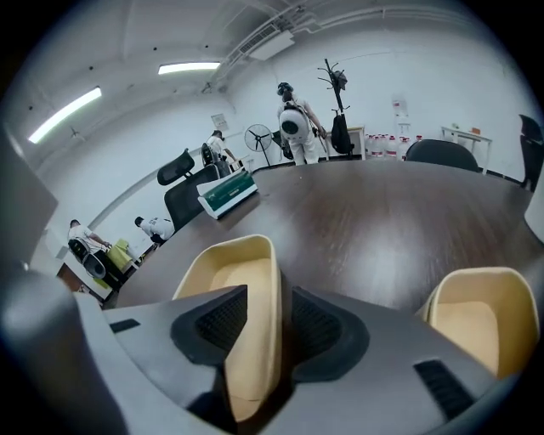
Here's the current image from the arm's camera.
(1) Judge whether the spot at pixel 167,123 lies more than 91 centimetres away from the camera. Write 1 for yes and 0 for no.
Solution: 1
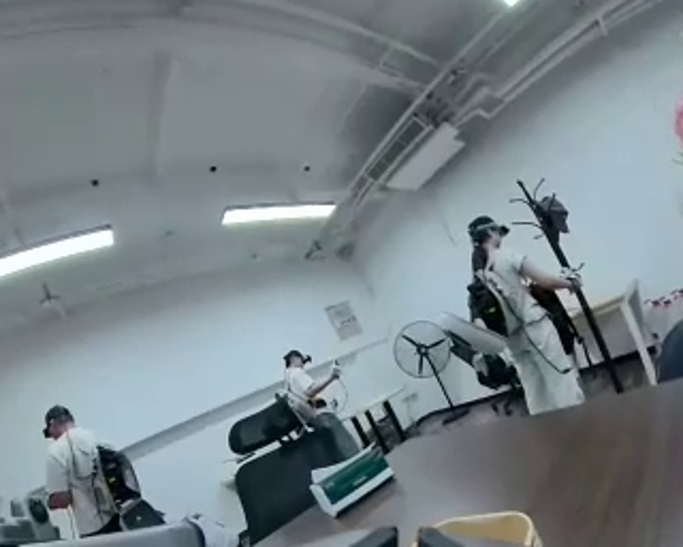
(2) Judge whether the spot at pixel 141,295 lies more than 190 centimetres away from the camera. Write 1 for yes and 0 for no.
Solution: 1
